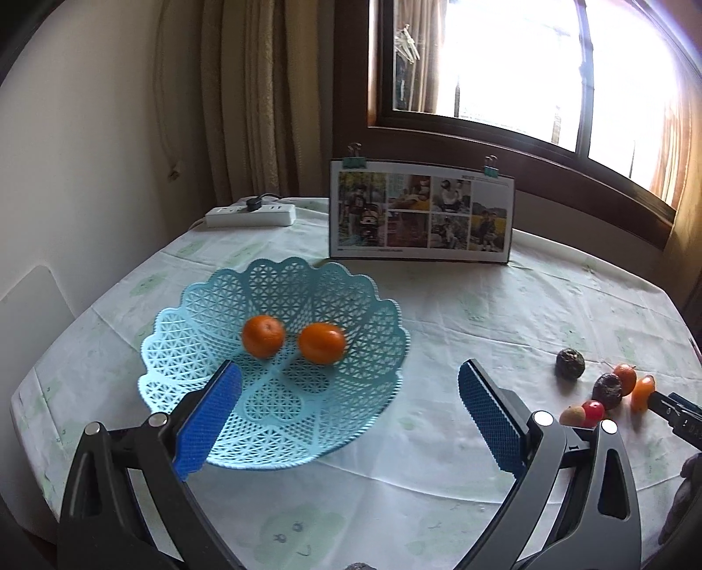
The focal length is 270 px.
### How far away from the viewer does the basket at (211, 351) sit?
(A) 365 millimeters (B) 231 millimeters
(B)

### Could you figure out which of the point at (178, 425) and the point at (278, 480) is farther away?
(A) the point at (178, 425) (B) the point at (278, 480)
(B)

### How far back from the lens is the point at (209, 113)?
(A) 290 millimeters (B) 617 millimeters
(B)

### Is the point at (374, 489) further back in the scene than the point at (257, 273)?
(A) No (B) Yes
(A)

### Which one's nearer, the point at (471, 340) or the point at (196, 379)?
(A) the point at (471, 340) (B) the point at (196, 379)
(B)

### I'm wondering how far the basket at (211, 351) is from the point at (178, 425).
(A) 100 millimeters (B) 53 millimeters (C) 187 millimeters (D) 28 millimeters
(C)

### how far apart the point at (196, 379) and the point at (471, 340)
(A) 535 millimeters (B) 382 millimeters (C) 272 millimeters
(C)

